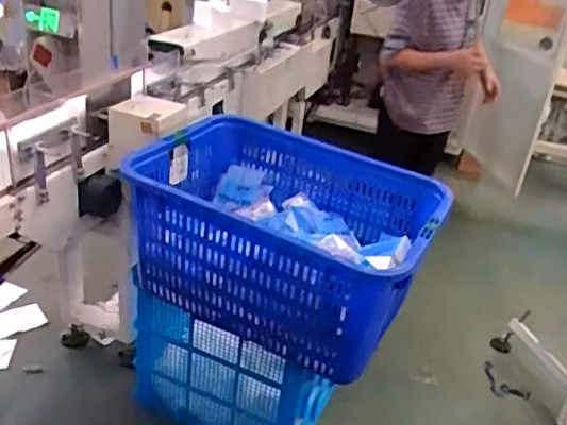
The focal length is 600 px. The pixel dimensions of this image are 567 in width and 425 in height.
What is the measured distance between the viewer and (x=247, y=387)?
1697 millimetres

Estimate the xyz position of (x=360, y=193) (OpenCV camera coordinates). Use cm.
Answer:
(20.9, -5.1, 164.2)

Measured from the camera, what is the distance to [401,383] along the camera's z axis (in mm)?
2135

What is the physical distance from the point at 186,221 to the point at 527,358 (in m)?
1.529

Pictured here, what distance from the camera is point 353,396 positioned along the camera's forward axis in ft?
6.788

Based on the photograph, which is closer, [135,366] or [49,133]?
[49,133]

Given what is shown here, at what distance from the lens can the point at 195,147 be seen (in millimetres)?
1646

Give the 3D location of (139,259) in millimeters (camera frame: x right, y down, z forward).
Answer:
(-378, 125, 1585)

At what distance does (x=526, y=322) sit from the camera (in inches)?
91.32

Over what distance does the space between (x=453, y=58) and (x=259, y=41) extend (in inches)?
35.35

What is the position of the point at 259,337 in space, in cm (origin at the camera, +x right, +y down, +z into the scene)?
(-5.8, 29.8, 143.7)

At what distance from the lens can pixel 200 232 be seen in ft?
4.445

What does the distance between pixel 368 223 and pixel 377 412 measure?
29.11 inches

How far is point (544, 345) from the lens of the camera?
2.232 m

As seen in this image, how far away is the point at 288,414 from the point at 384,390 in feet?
1.900

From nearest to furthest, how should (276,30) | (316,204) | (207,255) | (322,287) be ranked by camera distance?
1. (322,287)
2. (207,255)
3. (316,204)
4. (276,30)

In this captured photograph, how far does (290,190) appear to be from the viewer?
172.8 cm

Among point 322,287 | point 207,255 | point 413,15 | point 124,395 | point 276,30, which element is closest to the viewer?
point 322,287

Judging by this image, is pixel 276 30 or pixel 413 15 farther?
pixel 276 30

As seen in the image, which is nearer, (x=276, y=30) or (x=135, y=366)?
(x=135, y=366)

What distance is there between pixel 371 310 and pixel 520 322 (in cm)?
130.2

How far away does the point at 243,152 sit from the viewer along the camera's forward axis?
172.1 centimetres

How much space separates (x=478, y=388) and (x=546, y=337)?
32.0cm
